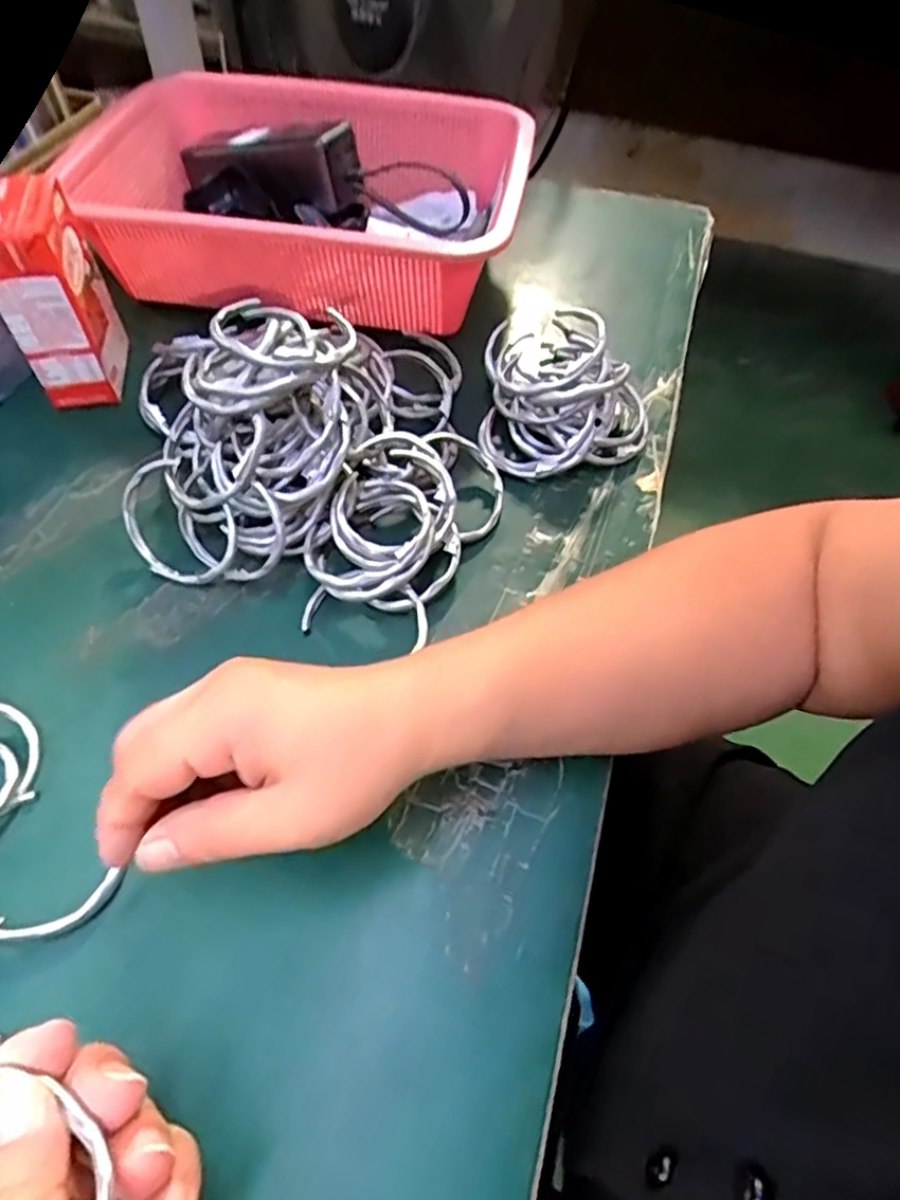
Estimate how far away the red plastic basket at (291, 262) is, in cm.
49.8
